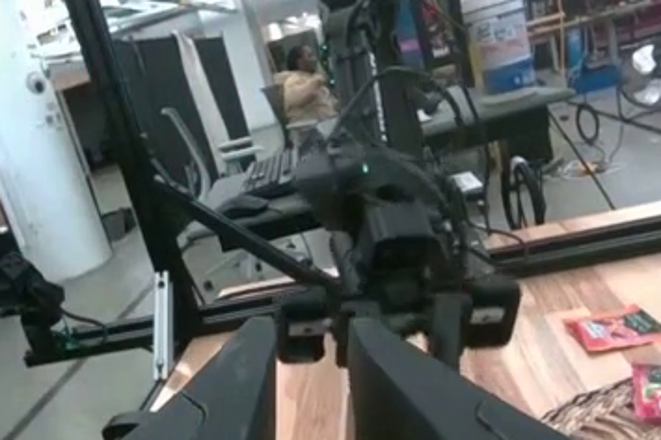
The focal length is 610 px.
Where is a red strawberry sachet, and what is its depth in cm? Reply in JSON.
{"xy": [626, 329], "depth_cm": 58.3}
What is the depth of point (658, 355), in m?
0.532
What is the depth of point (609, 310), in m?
0.622
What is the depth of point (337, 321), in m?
0.445
